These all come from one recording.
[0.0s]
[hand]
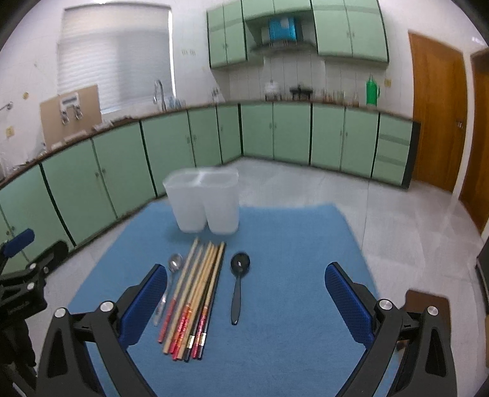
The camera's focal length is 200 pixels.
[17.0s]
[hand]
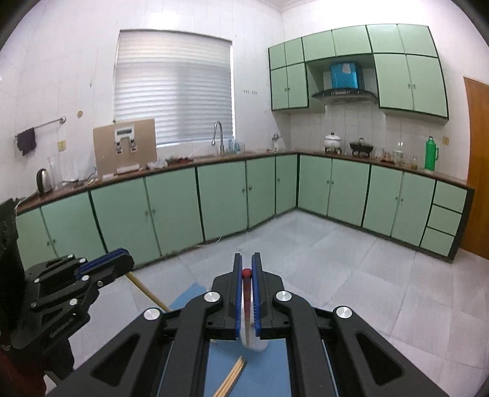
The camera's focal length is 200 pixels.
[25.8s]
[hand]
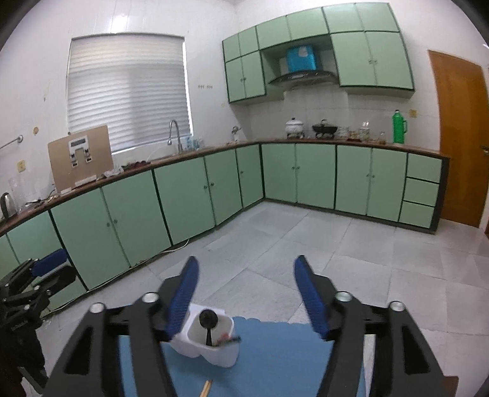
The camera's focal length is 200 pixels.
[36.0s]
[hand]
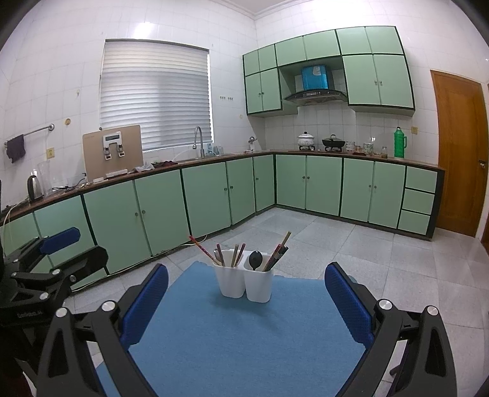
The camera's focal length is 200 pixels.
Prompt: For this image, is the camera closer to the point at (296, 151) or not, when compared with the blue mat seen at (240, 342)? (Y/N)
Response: N.

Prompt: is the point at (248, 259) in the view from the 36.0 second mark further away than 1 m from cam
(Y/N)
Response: N.

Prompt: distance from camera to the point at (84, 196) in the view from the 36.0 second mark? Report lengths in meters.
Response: 1.05 m.

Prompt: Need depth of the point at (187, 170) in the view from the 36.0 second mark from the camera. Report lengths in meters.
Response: 1.66 m.

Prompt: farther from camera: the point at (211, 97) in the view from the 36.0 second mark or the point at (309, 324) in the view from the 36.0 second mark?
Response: The point at (211, 97) in the view from the 36.0 second mark.

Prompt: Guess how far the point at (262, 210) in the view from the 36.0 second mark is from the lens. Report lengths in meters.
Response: 2.64 m.

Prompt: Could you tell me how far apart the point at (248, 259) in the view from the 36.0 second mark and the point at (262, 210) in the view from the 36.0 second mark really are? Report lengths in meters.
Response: 2.18 m.

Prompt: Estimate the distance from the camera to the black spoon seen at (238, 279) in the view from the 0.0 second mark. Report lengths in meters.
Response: 0.30 m.

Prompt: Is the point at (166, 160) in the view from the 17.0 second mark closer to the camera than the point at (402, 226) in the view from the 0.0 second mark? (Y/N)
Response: N.

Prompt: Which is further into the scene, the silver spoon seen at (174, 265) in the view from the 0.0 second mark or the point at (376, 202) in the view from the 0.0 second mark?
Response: The point at (376, 202) in the view from the 0.0 second mark.

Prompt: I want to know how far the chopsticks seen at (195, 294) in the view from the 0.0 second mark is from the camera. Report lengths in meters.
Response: 0.27 m.

